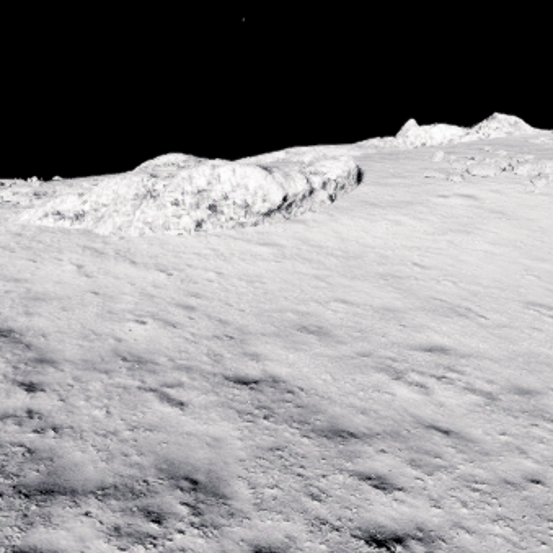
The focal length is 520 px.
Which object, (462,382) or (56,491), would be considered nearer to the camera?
(56,491)

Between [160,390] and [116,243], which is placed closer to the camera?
[160,390]

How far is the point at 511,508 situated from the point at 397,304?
7.46m

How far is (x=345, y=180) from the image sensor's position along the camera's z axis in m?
24.1

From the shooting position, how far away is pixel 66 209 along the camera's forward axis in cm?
2164

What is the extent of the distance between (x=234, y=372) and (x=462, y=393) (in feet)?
14.0

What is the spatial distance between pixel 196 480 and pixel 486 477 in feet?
13.2

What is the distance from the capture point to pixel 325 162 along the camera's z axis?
2417 cm

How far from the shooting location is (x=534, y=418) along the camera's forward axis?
9140mm

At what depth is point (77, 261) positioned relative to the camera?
56.2 ft

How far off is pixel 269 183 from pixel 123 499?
49.9 feet

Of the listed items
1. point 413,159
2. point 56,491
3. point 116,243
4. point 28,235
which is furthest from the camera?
point 413,159

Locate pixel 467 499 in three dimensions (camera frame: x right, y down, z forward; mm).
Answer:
(2471, 2868, 6968)

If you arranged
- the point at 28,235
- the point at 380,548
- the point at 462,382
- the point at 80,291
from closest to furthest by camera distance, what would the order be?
1. the point at 380,548
2. the point at 462,382
3. the point at 80,291
4. the point at 28,235

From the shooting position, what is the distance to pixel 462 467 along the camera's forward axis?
25.1 feet

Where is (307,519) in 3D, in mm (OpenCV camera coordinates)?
(363, 2826, 6320)

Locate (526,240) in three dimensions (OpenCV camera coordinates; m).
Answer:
(9.02, -1.35, 18.84)

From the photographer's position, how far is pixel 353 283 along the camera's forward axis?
15.6 m

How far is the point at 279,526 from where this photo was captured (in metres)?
6.16

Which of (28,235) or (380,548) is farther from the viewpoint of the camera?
(28,235)

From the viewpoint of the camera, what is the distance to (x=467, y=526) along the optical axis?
6494 mm

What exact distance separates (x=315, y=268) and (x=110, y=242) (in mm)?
7962

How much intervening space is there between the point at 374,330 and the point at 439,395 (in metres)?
2.90
